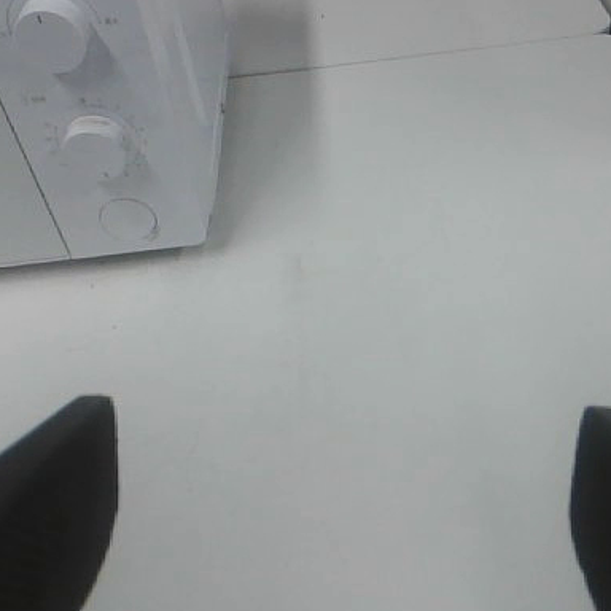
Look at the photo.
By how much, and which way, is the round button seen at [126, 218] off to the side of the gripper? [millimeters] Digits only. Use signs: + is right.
-136

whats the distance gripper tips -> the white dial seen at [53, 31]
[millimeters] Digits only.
355

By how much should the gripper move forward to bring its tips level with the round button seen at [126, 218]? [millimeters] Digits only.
387

